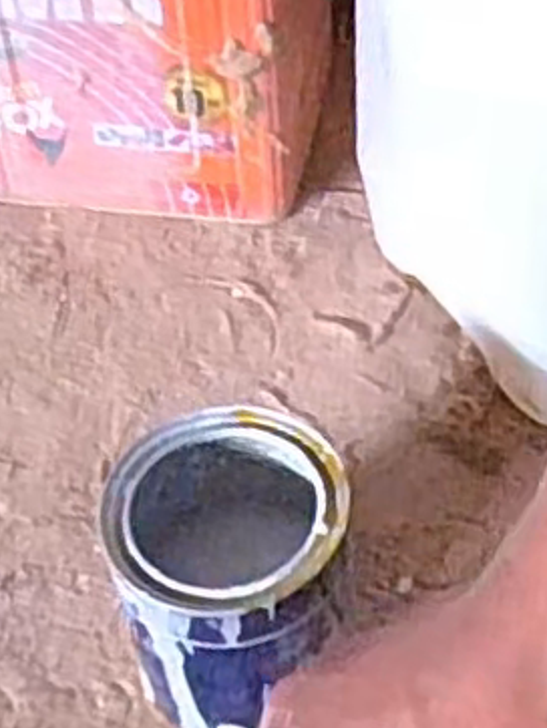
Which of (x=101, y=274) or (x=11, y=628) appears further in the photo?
(x=101, y=274)

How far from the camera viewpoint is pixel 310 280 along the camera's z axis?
2.646 ft

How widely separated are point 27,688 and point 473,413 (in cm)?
28.6

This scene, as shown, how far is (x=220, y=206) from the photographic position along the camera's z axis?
0.848m

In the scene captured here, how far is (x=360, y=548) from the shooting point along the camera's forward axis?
65.9cm

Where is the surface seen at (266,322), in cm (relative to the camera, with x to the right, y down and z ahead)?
(-0.5, -2.7, 78.9)

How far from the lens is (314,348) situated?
0.767 m

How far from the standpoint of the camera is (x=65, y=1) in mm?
747

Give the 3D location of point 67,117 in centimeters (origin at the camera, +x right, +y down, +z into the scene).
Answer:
(-13.8, -16.6, 81.4)

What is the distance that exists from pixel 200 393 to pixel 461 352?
162 millimetres

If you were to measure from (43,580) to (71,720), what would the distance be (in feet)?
0.282

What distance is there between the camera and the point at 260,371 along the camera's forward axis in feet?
2.488

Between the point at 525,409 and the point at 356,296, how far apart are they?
14.0cm

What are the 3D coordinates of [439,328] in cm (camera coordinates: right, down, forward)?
(10.5, -2.3, 77.7)

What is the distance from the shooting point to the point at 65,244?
2.789ft

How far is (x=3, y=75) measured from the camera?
31.43 inches

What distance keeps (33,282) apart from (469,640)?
547mm

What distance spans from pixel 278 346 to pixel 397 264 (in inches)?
3.71

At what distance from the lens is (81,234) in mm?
852

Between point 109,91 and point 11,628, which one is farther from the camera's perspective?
point 109,91

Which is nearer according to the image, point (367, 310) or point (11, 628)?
point (11, 628)
